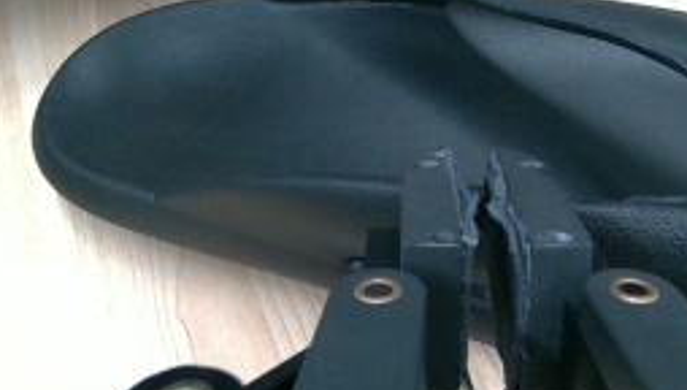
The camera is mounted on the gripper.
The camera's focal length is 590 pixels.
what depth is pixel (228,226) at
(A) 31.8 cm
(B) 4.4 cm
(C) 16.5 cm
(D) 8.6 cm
(C)
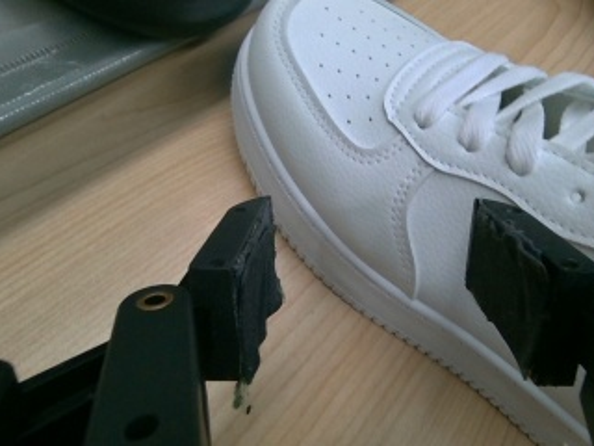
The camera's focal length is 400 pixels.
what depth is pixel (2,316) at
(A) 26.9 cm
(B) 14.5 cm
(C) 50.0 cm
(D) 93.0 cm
(B)
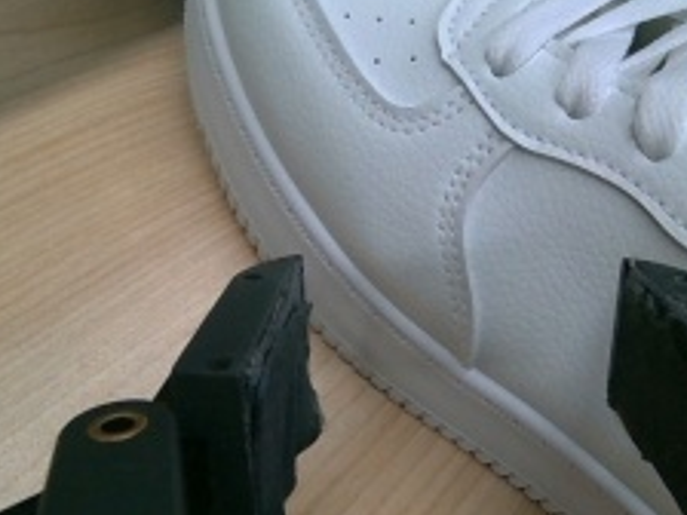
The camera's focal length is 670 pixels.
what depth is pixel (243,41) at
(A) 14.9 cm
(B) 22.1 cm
(A)
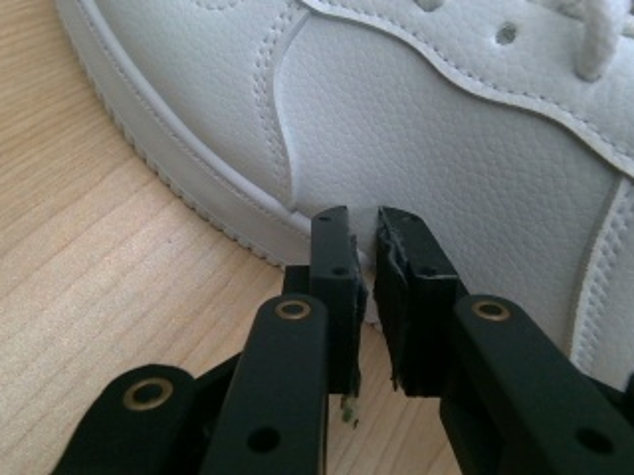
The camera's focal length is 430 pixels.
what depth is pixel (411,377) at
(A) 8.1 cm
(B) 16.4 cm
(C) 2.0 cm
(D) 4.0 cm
(A)
